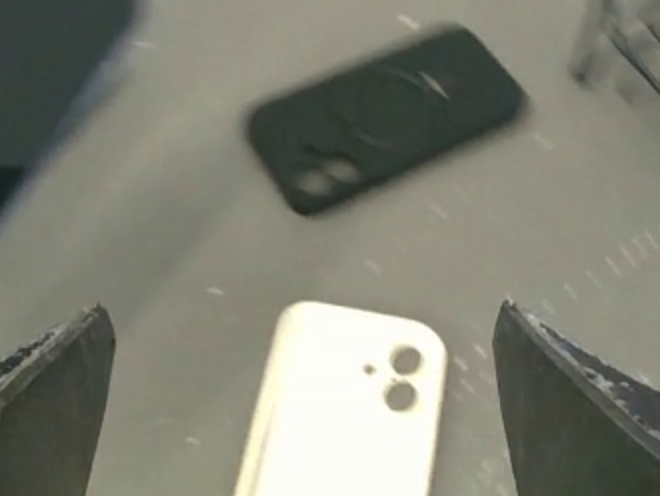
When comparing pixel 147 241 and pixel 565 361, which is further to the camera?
pixel 147 241

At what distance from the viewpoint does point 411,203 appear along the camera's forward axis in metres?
0.410

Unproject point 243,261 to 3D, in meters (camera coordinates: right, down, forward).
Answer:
(-0.043, 0.006, 0.390)

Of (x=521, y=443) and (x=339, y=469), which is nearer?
(x=521, y=443)

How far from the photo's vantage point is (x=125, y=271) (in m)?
0.384

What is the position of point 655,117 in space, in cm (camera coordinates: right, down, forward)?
(18.6, -7.5, 44.6)

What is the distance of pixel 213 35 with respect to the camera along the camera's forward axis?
0.462 metres

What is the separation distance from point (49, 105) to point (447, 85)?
24.0 centimetres

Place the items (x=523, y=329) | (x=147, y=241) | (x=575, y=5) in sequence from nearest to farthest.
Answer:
(x=523, y=329), (x=147, y=241), (x=575, y=5)

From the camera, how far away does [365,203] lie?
0.409 m

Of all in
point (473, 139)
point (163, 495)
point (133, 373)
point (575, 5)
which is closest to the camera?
point (163, 495)

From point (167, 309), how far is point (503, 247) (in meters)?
0.170

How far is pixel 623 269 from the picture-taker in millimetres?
397

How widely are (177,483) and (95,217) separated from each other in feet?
0.465

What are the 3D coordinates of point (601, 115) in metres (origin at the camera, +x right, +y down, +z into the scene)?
(0.155, -0.076, 0.445)

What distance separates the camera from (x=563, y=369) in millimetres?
109

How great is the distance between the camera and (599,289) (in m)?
0.391

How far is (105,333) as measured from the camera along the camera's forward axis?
142 mm

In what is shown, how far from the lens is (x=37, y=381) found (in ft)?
0.353

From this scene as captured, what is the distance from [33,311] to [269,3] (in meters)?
0.233

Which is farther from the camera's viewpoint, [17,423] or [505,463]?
[505,463]

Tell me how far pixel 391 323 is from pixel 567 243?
0.341 feet

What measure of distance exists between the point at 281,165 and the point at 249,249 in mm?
48
